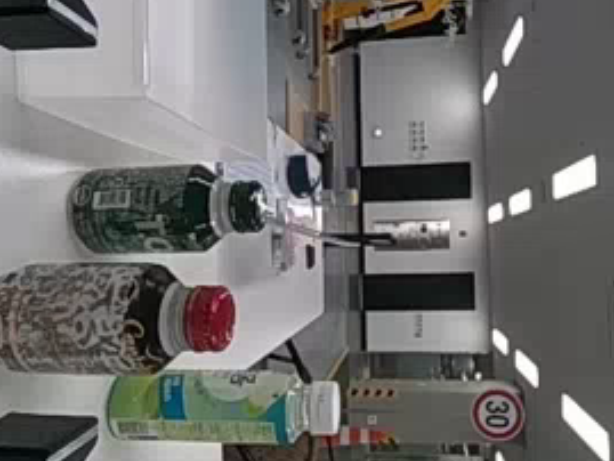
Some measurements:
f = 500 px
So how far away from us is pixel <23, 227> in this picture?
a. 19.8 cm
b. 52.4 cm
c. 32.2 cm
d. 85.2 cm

c. 32.2 cm

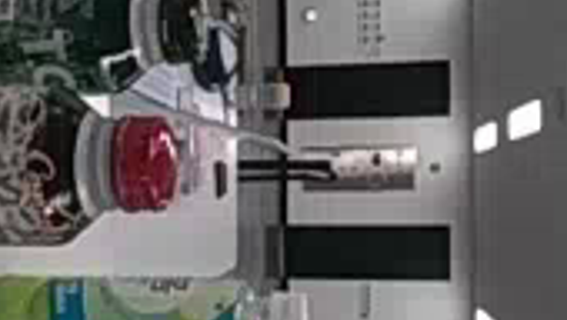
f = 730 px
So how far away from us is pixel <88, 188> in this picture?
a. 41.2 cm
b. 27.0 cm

b. 27.0 cm

